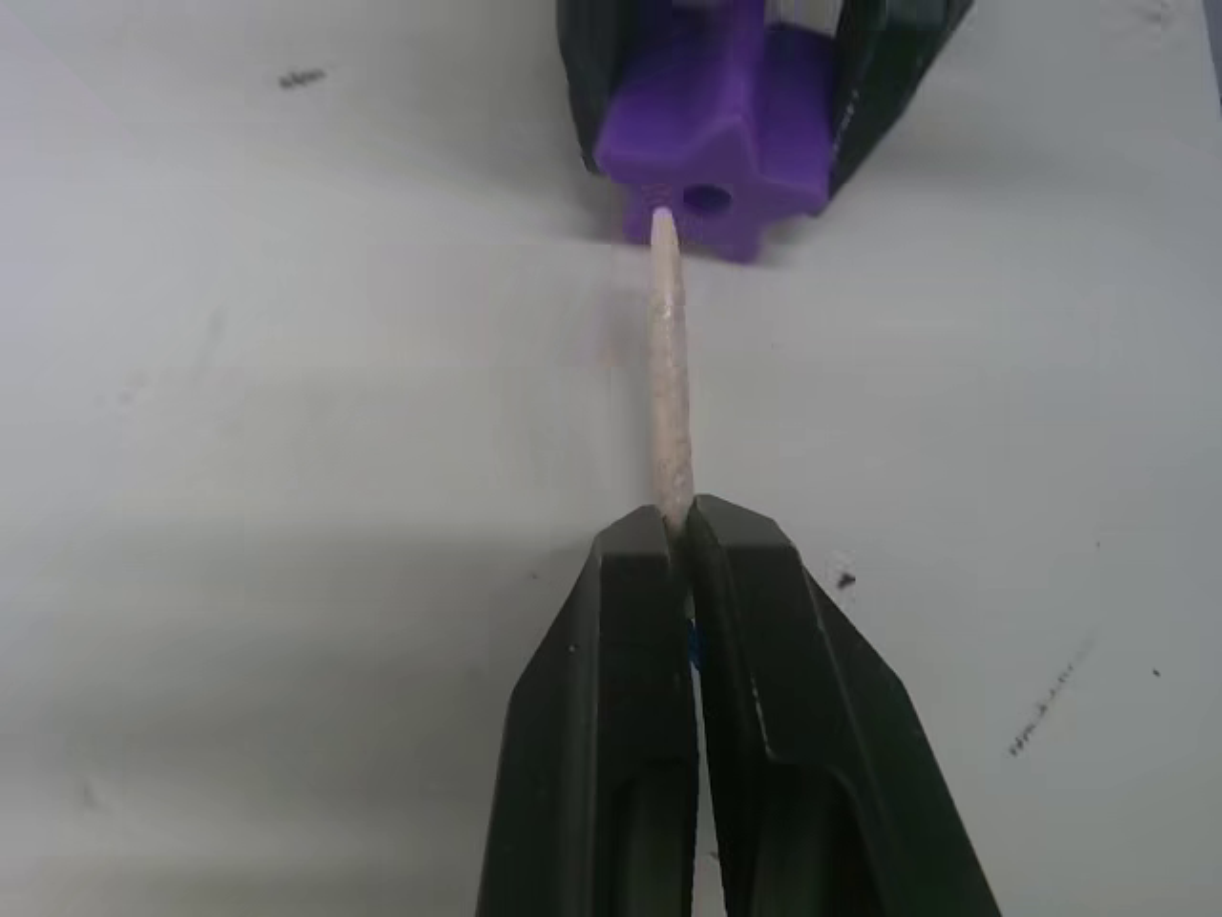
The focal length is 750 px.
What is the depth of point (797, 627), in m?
0.068
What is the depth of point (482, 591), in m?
0.106
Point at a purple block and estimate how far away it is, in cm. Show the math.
Position in the image: (715, 134)
Endpoints: (602, 130), (829, 130)
Size in pixels = 829 − 602 = 227 px
Physical size ≈ 3.3 cm
Distance = focal length × physical size ÷ size in pixels = 750 × 3.3 ÷ 227 = 10.9 cm
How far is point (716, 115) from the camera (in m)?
0.103
